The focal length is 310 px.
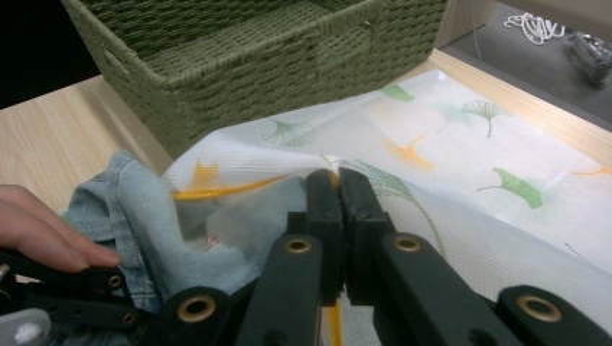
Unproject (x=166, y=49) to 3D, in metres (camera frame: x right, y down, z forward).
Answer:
(-0.197, -0.175, 0.444)

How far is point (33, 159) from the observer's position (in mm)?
323

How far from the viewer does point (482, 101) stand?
15.50 inches

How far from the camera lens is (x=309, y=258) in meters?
0.065

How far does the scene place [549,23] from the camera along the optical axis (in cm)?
185.7

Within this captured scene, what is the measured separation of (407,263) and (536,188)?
32.2 centimetres

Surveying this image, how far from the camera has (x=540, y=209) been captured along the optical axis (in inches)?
11.58

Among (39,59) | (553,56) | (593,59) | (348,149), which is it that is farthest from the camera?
(553,56)

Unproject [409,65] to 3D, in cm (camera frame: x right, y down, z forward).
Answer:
(14.1, -14.7, 42.7)

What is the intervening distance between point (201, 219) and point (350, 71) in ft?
0.837

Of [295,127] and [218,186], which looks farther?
[295,127]

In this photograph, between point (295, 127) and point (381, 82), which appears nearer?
point (295, 127)

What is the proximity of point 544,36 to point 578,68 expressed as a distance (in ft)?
1.019

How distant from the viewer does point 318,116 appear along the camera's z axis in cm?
35.5

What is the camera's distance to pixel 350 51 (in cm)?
32.9

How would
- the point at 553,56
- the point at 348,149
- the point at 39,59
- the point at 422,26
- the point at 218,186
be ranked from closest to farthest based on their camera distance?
the point at 218,186, the point at 348,149, the point at 422,26, the point at 39,59, the point at 553,56

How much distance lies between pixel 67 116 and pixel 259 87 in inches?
10.20

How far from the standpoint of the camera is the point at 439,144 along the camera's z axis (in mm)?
344

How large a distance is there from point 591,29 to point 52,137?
167.4 centimetres

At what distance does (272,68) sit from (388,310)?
0.772 feet

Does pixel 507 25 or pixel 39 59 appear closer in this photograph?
pixel 39 59

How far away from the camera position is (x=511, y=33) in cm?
186.1

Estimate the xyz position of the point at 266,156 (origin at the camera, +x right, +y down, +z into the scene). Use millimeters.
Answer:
(-18, -7, 142)
